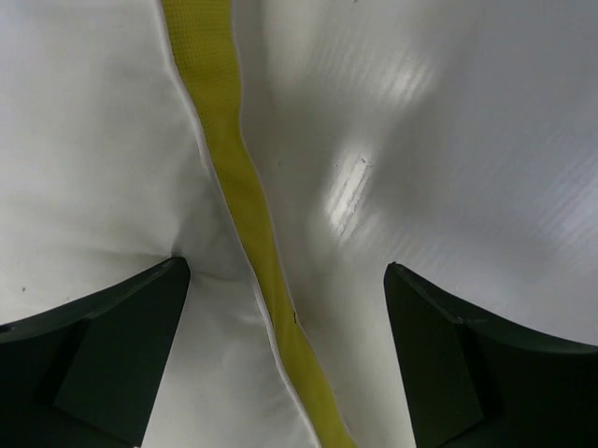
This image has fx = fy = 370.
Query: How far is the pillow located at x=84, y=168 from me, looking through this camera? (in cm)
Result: About 13.7 cm.
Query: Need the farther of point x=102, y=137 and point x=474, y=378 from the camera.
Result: Point x=102, y=137.
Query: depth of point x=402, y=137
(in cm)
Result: About 15.3 cm.
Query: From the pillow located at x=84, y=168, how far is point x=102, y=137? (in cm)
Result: About 1.5 cm.
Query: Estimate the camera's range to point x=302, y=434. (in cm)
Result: About 16.9 cm.
